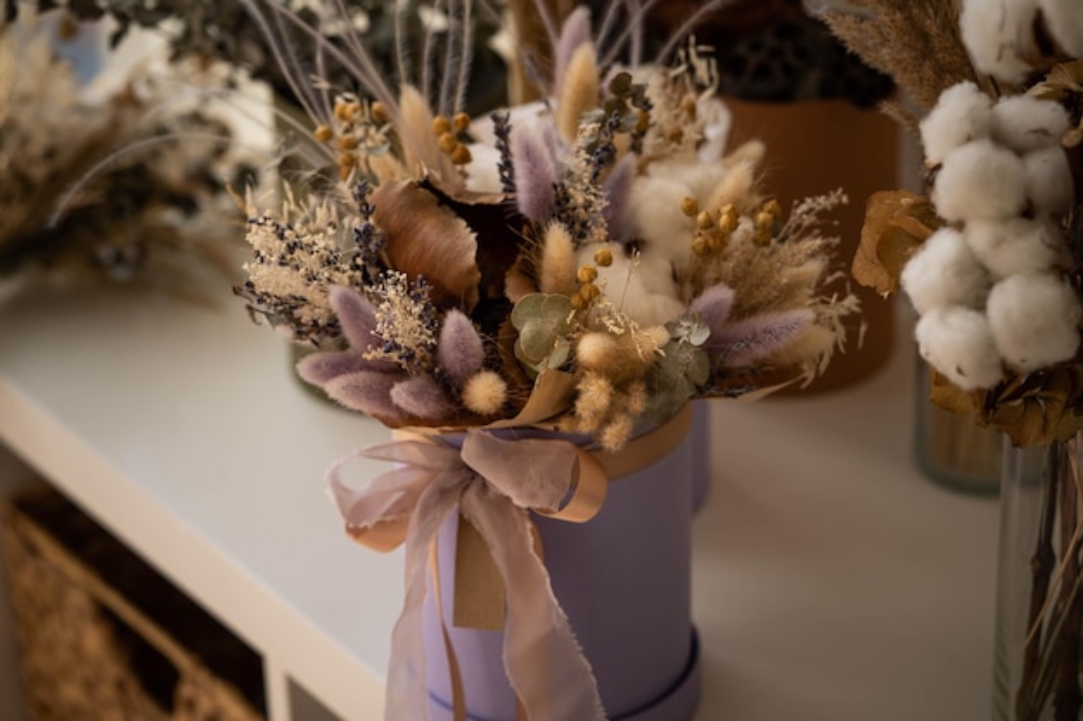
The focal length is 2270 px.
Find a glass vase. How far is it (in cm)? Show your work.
Position in the image: (954, 443)
Endpoints: (914, 379), (990, 495)
Size in pixels = √((990 − 914)² + (495 − 379)²) = 139 px
True size ≈ 8.1 cm
Depth = focal length × true size ÷ size in pixels = 2270 × 8.1 ÷ 139 = 132.3 cm
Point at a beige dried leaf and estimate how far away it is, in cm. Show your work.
Position in the image: (428, 242)
Endpoints: (383, 184), (474, 305)
Size in pixels = √((474 − 383)² + (305 − 184)²) = 151 px
True size ≈ 6.9 cm
Depth = focal length × true size ÷ size in pixels = 2270 × 6.9 ÷ 151 = 103.7 cm
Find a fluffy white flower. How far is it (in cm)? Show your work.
Position in the image: (668, 206)
Endpoints: (651, 253), (691, 159)
Size in pixels = √((691 − 651)² + (253 − 159)²) = 102 px
True size ≈ 4.8 cm
Depth = focal length × true size ÷ size in pixels = 2270 × 4.8 ÷ 102 = 106.8 cm
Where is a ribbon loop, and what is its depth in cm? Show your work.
Position in the image: (540, 474)
Endpoints: (462, 446), (604, 497)
Size in pixels = √((604 − 462)² + (497 − 446)²) = 151 px
True size ≈ 6.8 cm
Depth = focal length × true size ÷ size in pixels = 2270 × 6.8 ÷ 151 = 102.2 cm
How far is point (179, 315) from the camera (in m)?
1.60
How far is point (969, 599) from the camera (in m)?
1.24
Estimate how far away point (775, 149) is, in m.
1.41
